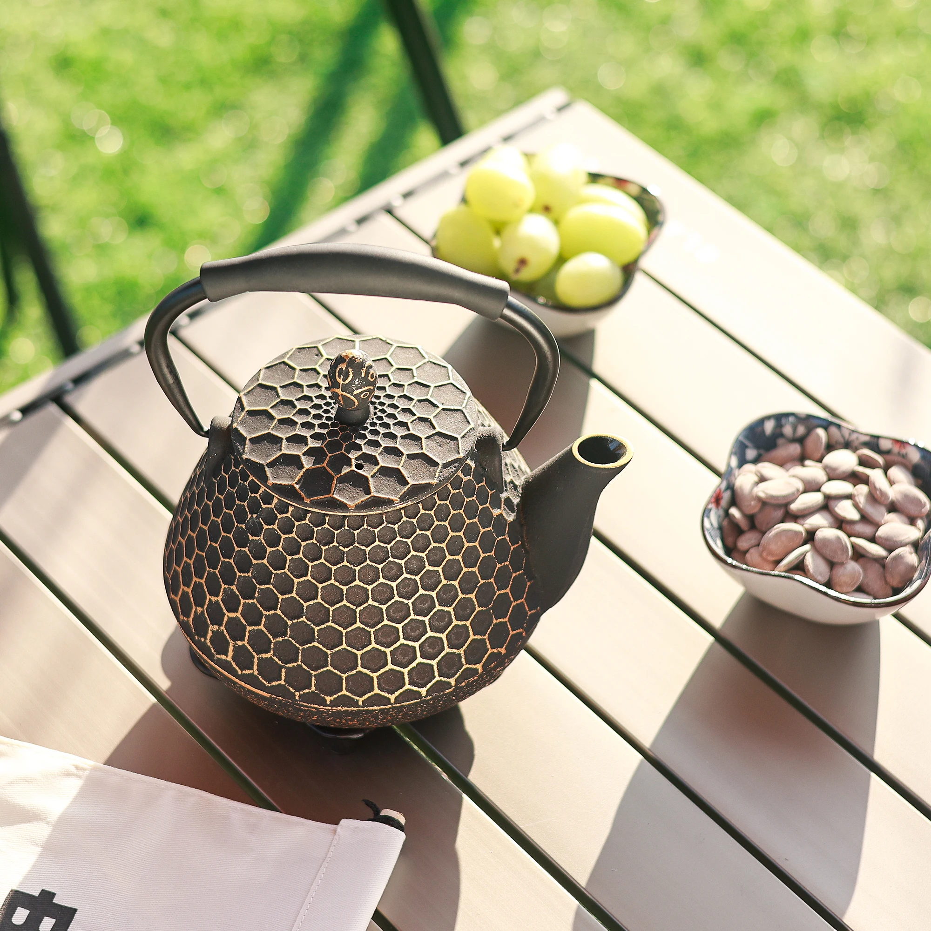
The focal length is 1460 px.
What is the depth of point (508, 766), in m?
0.627
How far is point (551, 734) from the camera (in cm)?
63.7
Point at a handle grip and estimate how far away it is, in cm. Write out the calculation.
Location: (352, 279)
Endpoints: (162, 299), (544, 324)
Apparent size = sqrt((544 - 162)**2 + (324 - 299)**2) = 383 px
Real size ~ 13.5 cm
Distance from the camera = focal length * real size / apparent size = 1460 * 13.5 / 383 = 51.5 cm
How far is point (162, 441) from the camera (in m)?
0.735
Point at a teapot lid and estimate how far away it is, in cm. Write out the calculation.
Location: (354, 451)
Endpoints: (232, 433), (477, 421)
Apparent size = sqrt((477 - 232)**2 + (433 - 421)**2) = 245 px
Real size ~ 8.9 cm
Distance from the camera = focal length * real size / apparent size = 1460 * 8.9 / 245 = 53.0 cm
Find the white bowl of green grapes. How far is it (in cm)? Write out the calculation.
Location: (552, 232)
Endpoints: (446, 211), (639, 256)
Apparent size = sqrt((639 - 446)**2 + (256 - 211)**2) = 198 px
Real size ~ 10.2 cm
Distance from the camera = focal length * real size / apparent size = 1460 * 10.2 / 198 = 75.2 cm
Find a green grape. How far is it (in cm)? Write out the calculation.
Location: (601, 232)
Endpoints: (559, 224), (645, 240)
Apparent size = sqrt((645 - 559)**2 + (240 - 224)**2) = 87 px
Real size ~ 4.5 cm
Distance from the camera = focal length * real size / apparent size = 1460 * 4.5 / 87 = 75.5 cm
